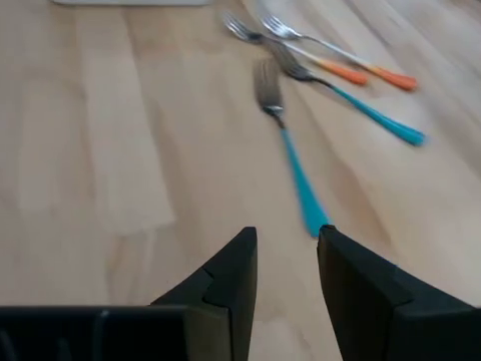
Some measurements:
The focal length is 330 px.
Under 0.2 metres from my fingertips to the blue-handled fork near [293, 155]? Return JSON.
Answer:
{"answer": true}
